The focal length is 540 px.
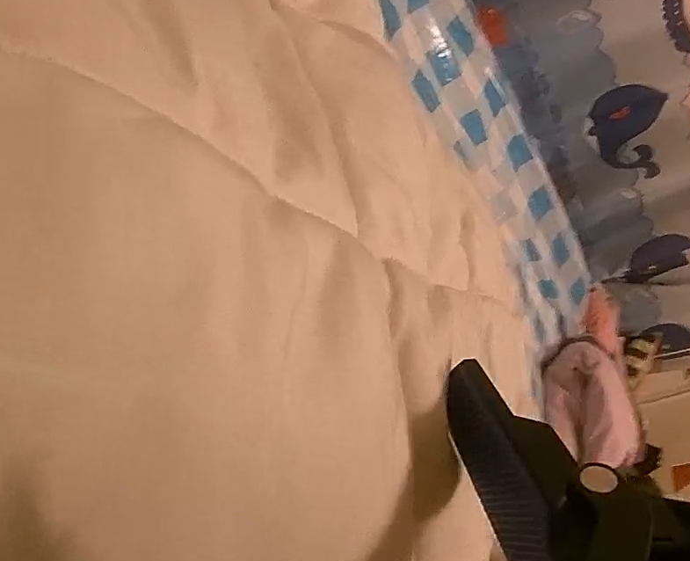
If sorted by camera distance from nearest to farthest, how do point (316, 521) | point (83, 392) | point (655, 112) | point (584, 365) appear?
point (83, 392), point (316, 521), point (584, 365), point (655, 112)

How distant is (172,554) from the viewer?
0.213 ft

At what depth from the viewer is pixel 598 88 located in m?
1.06

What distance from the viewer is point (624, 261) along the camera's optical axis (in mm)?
1225

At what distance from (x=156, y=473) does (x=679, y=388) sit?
7.159ft

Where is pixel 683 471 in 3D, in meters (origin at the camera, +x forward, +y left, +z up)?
(1.594, -1.236, -0.707)

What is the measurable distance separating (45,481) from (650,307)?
1750mm

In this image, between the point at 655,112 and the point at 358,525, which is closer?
the point at 358,525

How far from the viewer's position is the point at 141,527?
0.06m

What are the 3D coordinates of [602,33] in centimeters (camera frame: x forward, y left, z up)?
(96.6, -56.1, 49.4)

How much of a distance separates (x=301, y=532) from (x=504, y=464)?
0.04 m

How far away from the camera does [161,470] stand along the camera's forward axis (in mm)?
66

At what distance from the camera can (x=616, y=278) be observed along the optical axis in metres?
1.47

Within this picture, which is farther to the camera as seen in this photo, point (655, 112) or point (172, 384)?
point (655, 112)

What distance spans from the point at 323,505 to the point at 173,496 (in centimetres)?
2.9

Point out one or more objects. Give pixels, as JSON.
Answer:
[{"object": "bulky cream quilted garment", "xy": [134, 251]}]

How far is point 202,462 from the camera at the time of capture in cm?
7.1

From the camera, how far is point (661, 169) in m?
1.15
